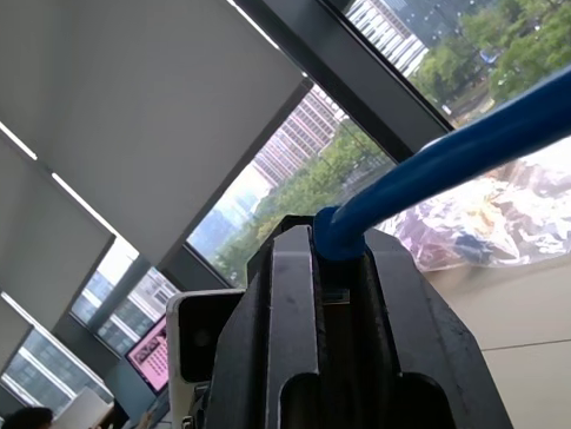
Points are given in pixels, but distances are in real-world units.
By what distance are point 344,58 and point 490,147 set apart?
1047 millimetres

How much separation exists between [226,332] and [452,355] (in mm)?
32

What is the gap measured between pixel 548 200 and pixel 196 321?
0.435 metres

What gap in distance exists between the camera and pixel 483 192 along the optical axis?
0.571m

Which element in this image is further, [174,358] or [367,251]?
[174,358]

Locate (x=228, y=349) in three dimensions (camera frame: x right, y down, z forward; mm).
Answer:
(-8, 19, 66)

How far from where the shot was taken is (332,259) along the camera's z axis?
0.079 meters

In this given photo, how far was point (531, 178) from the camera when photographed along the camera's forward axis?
52.8 centimetres

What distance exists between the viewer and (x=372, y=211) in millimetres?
68

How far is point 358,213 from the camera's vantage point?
70mm

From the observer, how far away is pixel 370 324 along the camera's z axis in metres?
0.070

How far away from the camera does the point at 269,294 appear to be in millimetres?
71

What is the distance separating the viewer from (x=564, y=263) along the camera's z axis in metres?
0.425

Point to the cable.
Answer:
(486, 126)

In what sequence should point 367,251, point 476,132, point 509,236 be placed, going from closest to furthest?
point 476,132
point 367,251
point 509,236

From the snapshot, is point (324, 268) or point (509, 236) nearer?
point (324, 268)

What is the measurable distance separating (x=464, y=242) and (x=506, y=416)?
0.518 metres

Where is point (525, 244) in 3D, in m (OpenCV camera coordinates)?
(0.250, 0.031, 0.477)
